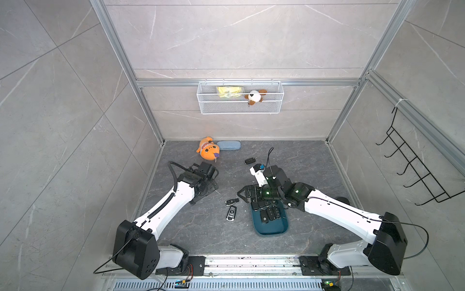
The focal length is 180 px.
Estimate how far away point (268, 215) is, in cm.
87.7
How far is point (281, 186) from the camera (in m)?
0.58
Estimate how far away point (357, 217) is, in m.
0.45
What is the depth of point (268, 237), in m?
0.83
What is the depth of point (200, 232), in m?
0.84
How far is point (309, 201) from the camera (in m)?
0.53
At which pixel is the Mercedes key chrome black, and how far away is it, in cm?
(230, 201), 92.8 cm
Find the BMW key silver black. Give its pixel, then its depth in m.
(231, 212), 0.886 m
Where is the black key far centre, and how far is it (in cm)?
(251, 160), 110.5 cm
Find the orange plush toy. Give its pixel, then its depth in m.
(209, 150), 1.062 m
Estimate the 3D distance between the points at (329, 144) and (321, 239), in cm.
70.3
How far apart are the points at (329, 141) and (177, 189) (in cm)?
112.9
